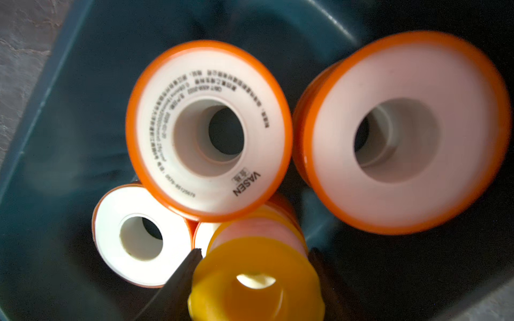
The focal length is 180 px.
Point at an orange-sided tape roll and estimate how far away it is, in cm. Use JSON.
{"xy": [420, 83], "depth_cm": 6.4}
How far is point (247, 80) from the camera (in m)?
0.07
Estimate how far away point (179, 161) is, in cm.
7.8
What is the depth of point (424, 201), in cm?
7.1
